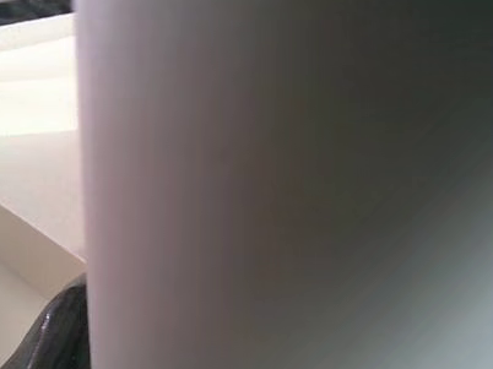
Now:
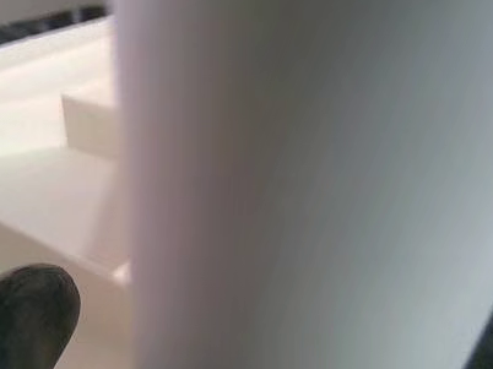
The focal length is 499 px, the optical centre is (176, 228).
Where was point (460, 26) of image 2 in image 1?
out of view
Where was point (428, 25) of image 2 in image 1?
out of view
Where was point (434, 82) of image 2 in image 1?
out of view
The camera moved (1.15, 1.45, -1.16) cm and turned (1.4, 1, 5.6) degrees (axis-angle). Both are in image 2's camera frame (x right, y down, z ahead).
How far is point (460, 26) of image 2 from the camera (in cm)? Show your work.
In image 1: out of view, so can't triangulate
Depth by eye ≈ 4.1 cm
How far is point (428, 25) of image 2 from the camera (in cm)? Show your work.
In image 1: out of view, so can't triangulate
Depth by eye ≈ 4.1 cm
